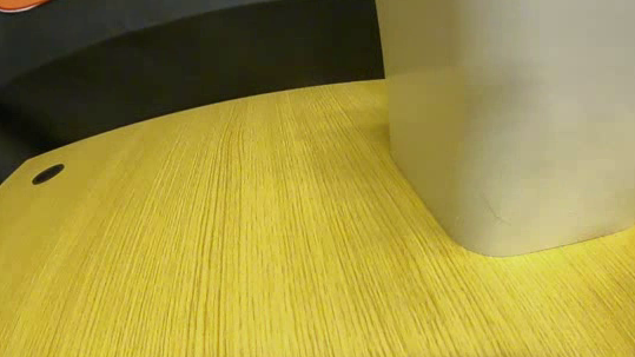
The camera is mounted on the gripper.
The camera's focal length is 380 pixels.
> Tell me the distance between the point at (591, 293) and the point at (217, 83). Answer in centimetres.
~58.1 centimetres.
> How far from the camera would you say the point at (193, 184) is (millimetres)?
~322 millimetres.
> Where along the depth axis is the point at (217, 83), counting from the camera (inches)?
~23.0 inches.
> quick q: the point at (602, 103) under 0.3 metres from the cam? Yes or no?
Yes.
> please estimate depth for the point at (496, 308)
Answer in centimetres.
~16.2 centimetres.
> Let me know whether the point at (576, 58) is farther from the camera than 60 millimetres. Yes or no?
Yes.
